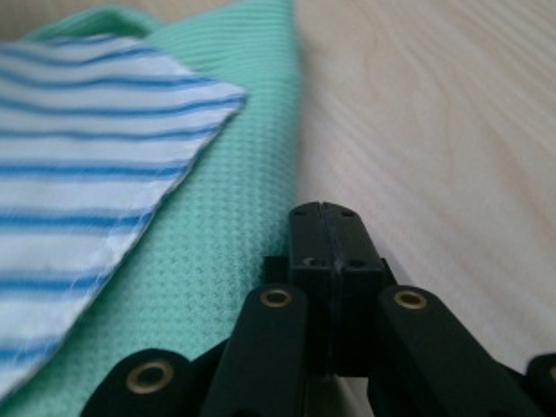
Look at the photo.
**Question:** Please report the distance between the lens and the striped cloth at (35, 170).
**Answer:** about 9.9 cm

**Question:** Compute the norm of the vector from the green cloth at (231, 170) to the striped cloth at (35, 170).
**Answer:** about 5.0 cm

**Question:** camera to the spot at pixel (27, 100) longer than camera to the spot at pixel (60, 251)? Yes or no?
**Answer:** yes

